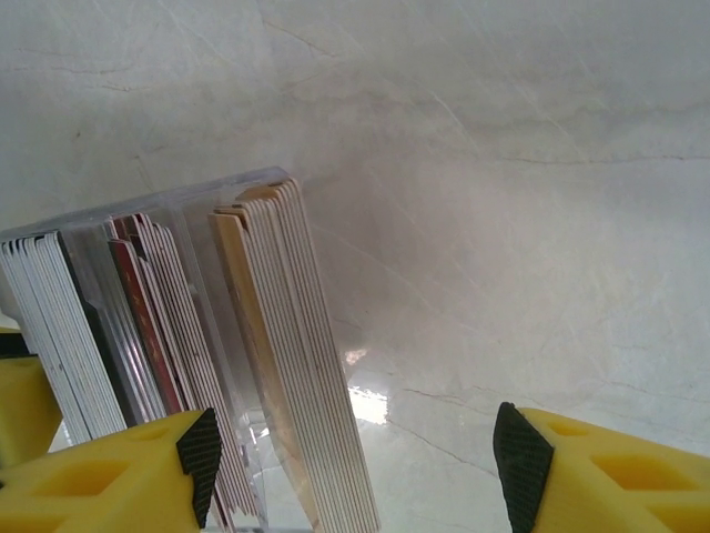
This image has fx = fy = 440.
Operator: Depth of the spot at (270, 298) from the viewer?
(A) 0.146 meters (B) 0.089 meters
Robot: (B)
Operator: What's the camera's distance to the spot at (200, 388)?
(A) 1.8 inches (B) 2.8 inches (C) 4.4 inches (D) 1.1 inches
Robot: (C)
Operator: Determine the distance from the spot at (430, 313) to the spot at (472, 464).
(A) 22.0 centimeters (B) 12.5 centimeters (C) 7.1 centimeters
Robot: (C)
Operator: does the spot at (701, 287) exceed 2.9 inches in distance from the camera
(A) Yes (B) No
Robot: (A)
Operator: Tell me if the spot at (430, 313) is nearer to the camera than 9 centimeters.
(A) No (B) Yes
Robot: (A)
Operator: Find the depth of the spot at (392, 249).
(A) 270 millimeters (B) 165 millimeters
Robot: (B)
